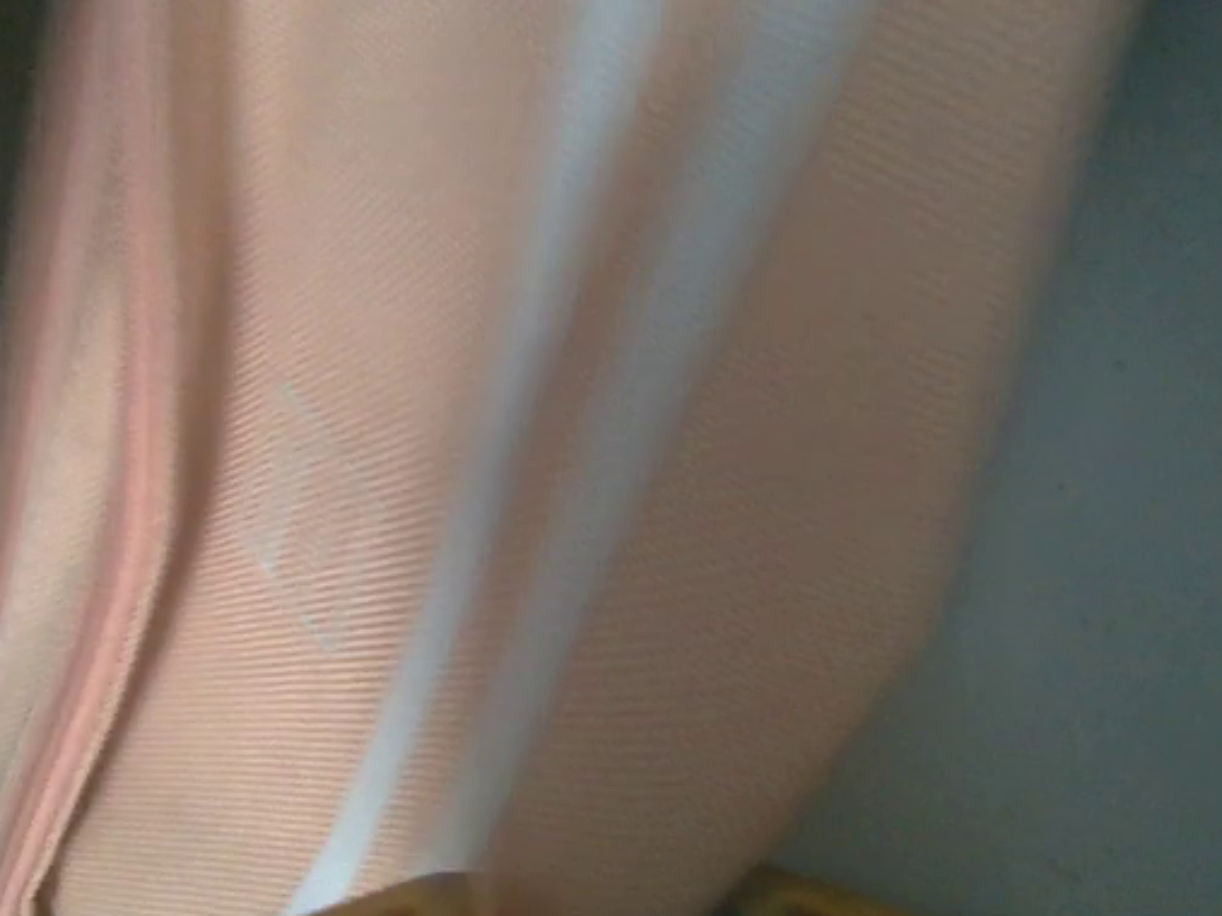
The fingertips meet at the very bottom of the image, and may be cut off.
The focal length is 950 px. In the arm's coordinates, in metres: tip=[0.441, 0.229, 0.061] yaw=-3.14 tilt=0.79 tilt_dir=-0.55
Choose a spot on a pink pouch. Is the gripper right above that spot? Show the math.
Pink pouch: pixel (312, 478)
Spot straight below the gripper: (601, 912)
Gap right in the picture: about -0.033 m
Gap up in the picture: about 0.043 m
Picture right, in the arm's axes = (cos(yaw), sin(yaw)) = (cos(-3.14), sin(-3.14)) = (-1.000, -0.002)
Picture up, in the arm's axes = (-sin(yaw), cos(yaw)) = (0.002, -1.000)
Move = gap right * picture right + gap up * picture up = -0.033 * (-1.000, -0.002) + 0.043 * (0.002, -1.000) = (0.033, -0.043) m
Target = tip + move = (0.441, 0.229) + (0.033, -0.043) = (0.474, 0.186) m
Distance to move = sqrt(0.033^2 + (-0.043)^2) = 0.054 m
Lined up (within 0.02 m)? 0.054 >= 0.02, so no
